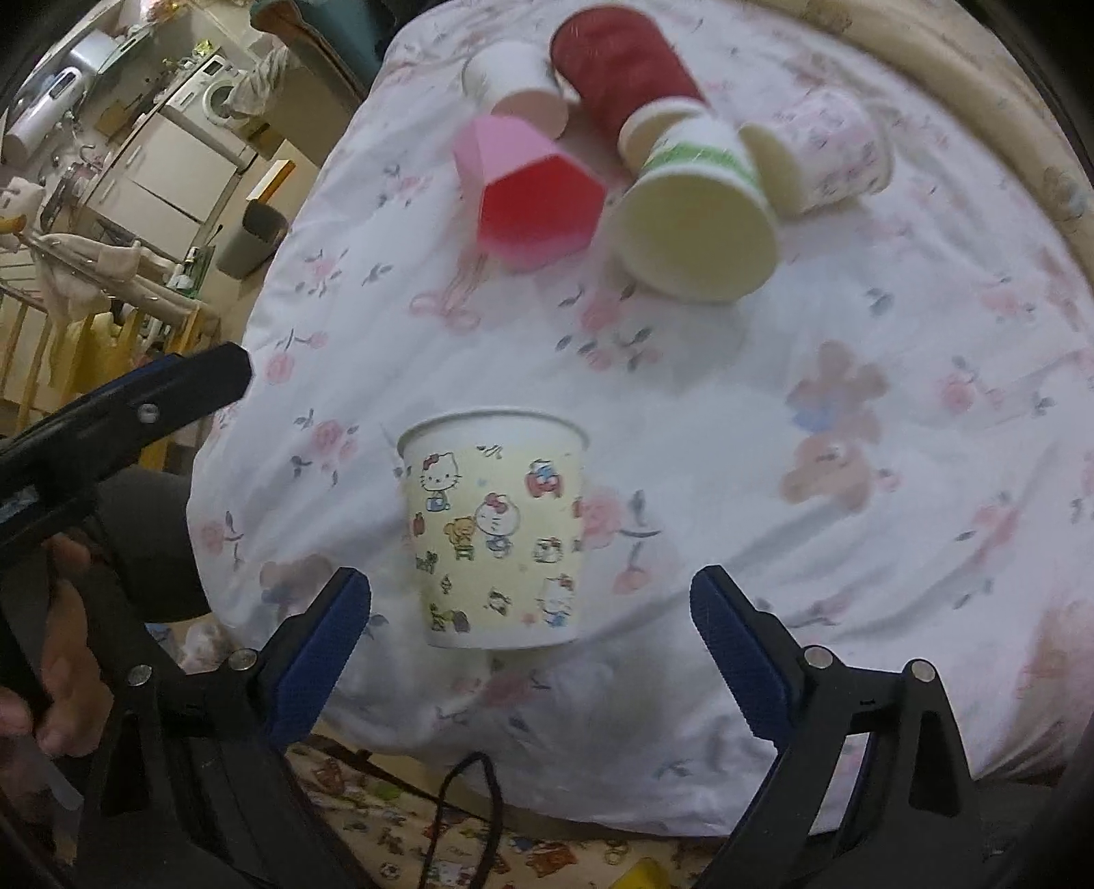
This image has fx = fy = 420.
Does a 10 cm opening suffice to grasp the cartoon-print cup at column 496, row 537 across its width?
Yep.
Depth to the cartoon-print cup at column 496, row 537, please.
11.8 cm.
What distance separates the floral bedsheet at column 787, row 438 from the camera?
14.8 cm.
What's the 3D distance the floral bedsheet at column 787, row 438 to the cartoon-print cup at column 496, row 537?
12.1 cm.
